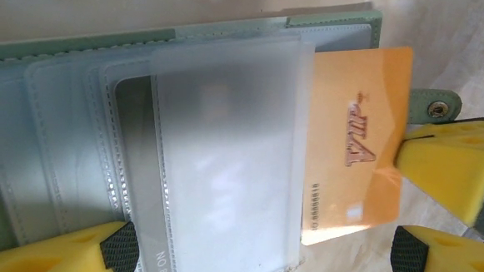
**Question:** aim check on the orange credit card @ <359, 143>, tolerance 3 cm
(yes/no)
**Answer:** No

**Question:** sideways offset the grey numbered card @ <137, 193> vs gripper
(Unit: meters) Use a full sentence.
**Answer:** Laterally, the grey numbered card @ <137, 193> lies away from the gripper tips by 0.035 m left.

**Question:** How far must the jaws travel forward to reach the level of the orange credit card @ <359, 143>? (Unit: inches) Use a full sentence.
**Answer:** Projected onto the approach axis, the distance from the fingertips to the orange credit card @ <359, 143> comes to 2.2 in.

